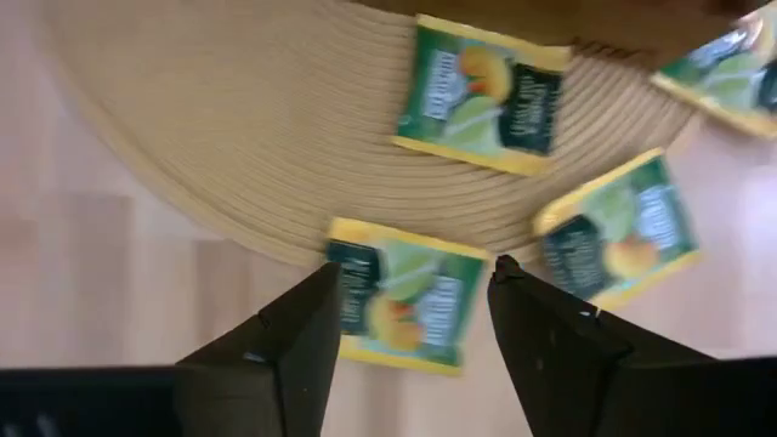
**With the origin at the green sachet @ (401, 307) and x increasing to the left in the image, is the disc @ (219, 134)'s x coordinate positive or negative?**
Positive

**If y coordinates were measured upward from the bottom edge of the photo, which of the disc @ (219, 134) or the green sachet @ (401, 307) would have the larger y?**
The disc

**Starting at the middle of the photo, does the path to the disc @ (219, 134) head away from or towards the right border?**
Away from

